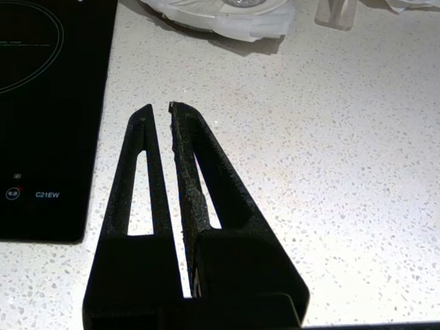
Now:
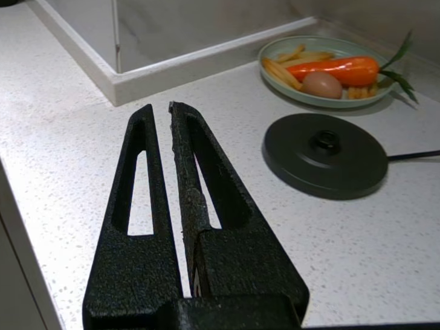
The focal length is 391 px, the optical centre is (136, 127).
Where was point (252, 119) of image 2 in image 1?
[128, 51]
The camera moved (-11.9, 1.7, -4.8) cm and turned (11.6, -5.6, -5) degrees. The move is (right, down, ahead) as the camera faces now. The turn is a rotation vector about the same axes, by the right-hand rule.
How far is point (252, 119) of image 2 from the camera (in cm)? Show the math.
In image 1: (128, 51)
Lens distortion: small
Without the rotation = (128, 51) rotated by (-11.6, 5.6, 5) degrees = (169, 132)
Disparity in x = 169 − 252 = -83 px
Pixels from centre = 169 − 136 = 33 px
Depth = (focal length × move right − pixels from centre × move ahead) / disparity = (391 × (-11.9) − 33 × (-4.8)) / (-83) = (-4652.9 − (-158.4)) / (-83) = -4494.5 / (-83) = 54.2 cm
